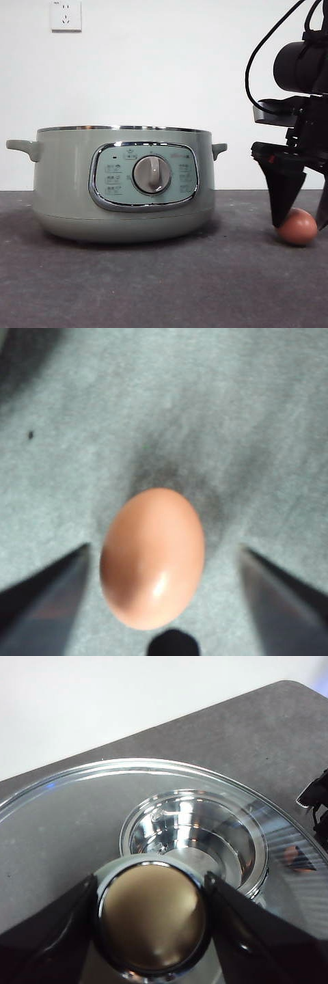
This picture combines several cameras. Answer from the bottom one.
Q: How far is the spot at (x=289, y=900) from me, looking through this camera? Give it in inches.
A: 22.2
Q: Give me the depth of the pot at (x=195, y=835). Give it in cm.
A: 60.4
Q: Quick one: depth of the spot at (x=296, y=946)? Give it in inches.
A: 2.6
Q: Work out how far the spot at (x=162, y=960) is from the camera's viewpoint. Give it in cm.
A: 10.2
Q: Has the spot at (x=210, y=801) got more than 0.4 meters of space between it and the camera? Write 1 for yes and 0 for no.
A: 1
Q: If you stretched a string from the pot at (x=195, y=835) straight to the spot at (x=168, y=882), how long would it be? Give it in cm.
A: 49.5
